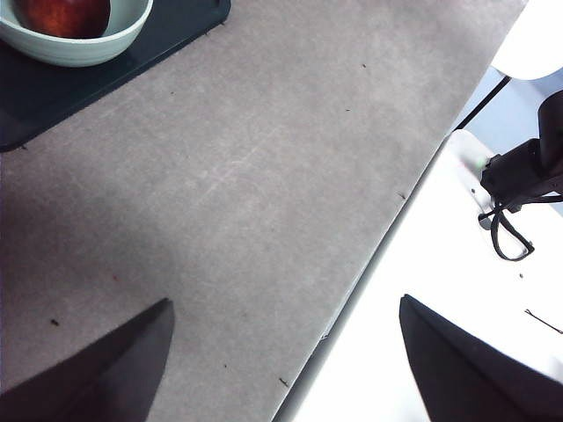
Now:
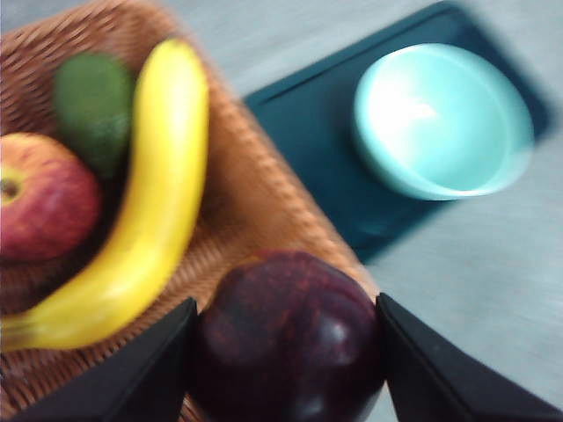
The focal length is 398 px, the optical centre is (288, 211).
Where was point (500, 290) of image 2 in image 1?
[183, 156]
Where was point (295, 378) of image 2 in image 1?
moved
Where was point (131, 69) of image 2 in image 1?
out of view
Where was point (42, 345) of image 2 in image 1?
out of view
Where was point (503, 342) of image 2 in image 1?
[188, 201]
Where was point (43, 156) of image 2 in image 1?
out of view
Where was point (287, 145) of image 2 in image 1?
out of view
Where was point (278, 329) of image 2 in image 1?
moved
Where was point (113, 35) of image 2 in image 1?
out of view
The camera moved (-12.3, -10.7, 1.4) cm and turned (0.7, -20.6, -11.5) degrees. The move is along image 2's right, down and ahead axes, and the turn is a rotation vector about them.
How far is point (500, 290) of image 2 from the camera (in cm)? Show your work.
Match in image 1: (183, 156)
Lens distortion: small
Corrected for the turn = (183, 156) rotated by (-0.7, 20.6, 11.5) degrees = (340, 157)
Parallax in x = 340 − 500 = -160 px
Pixels from centre = 340 − 288 = 52 px
Depth = (focal length × move right − pixels from centre × move ahead) / parallax = (398 × (-12.3) − 52 × 1.4) / (-160) = (-4895.4 − 72.8) / (-160) = -4968.2 / (-160) = 31.1 cm
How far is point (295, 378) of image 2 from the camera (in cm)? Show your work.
Match in image 1: it moved, so can't triangulate
Depth ≈ 9.2 cm
